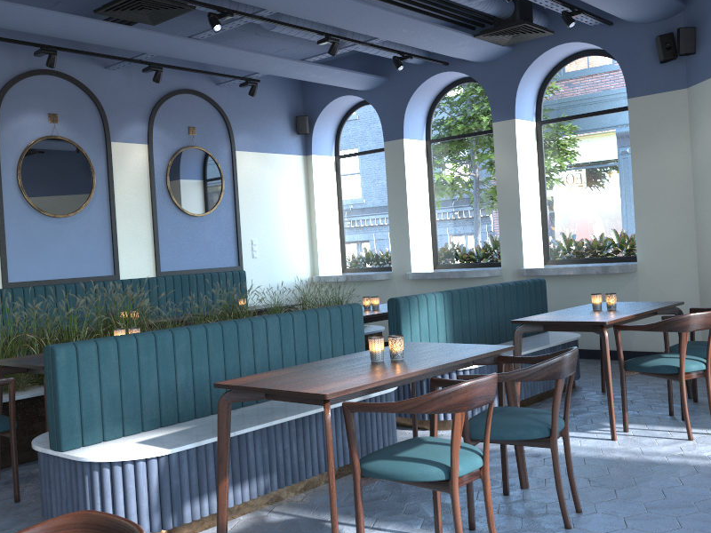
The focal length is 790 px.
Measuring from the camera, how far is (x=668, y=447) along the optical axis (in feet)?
15.6

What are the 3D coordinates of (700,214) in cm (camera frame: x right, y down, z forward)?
(330, -50, 750)

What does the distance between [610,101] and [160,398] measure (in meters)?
6.42

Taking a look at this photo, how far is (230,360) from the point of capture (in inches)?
175

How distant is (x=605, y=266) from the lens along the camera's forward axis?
7.94m

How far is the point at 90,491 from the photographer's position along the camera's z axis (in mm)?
3610

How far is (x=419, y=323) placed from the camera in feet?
19.0

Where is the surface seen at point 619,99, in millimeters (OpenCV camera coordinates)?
(2871, -1825, 8551)

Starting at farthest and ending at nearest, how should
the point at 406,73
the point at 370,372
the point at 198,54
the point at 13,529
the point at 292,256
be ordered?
the point at 292,256
the point at 406,73
the point at 198,54
the point at 13,529
the point at 370,372

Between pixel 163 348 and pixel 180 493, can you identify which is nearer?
pixel 180 493

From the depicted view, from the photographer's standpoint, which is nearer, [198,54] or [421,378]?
[421,378]

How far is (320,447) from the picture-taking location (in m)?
4.38

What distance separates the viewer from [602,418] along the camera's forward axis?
562 centimetres

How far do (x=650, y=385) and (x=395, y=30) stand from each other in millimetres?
3990

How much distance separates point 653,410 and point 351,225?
6111 millimetres

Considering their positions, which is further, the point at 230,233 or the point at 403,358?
the point at 230,233

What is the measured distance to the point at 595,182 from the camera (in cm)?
878

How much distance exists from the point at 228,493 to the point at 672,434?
2900mm

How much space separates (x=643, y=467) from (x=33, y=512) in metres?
3.36

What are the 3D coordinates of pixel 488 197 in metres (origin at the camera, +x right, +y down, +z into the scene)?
(1.64, -0.85, 9.71)

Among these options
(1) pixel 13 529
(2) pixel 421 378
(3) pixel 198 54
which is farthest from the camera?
(3) pixel 198 54

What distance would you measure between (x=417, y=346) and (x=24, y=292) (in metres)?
5.04

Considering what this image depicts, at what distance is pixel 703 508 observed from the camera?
3.69 m
